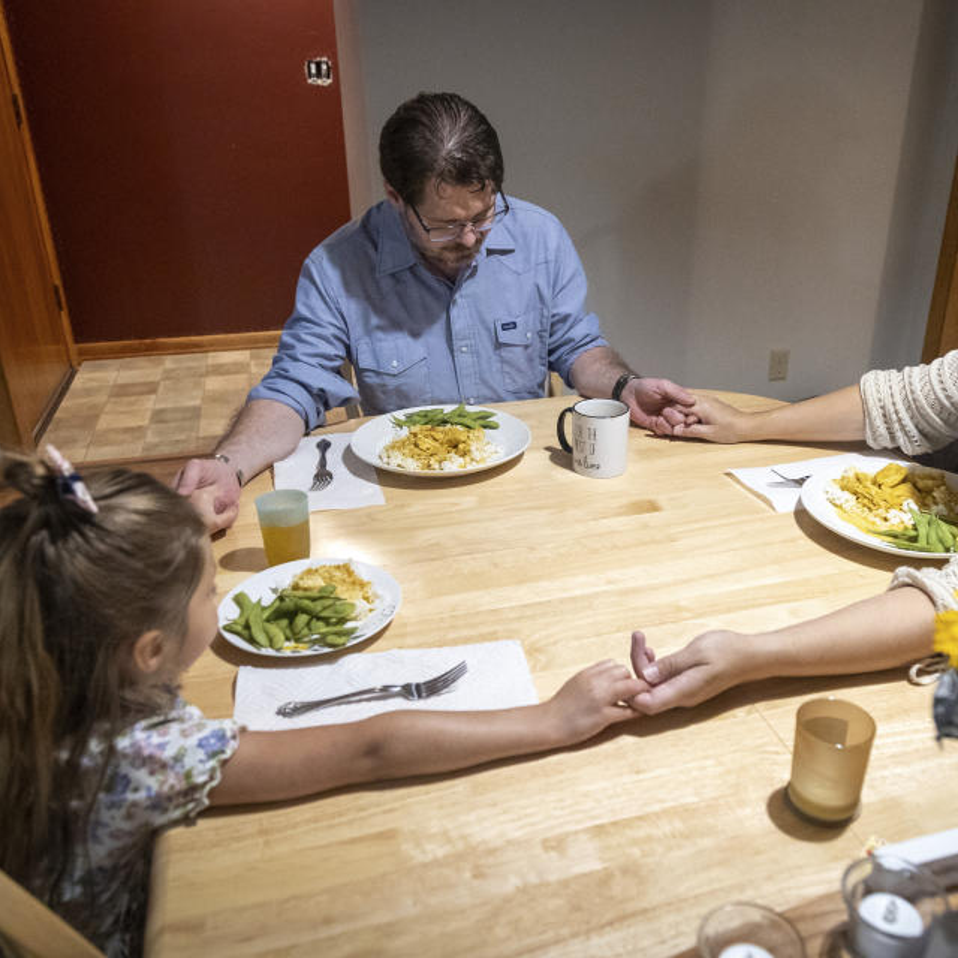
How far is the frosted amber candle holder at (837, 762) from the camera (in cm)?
80.6
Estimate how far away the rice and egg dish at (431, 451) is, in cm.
153.0
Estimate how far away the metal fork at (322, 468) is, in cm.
150.1
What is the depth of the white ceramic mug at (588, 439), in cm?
148.6
